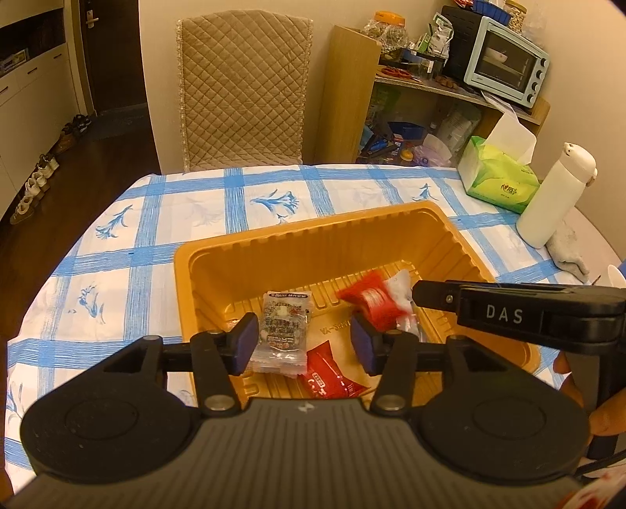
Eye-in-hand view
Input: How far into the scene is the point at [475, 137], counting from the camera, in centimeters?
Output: 44.6 centimeters
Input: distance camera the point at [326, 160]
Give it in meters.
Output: 1.185 meters
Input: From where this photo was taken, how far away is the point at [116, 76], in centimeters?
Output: 195.8 centimeters
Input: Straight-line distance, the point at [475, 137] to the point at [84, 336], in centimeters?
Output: 65.1 centimeters
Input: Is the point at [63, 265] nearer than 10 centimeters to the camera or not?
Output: no
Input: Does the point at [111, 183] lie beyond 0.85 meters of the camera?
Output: yes
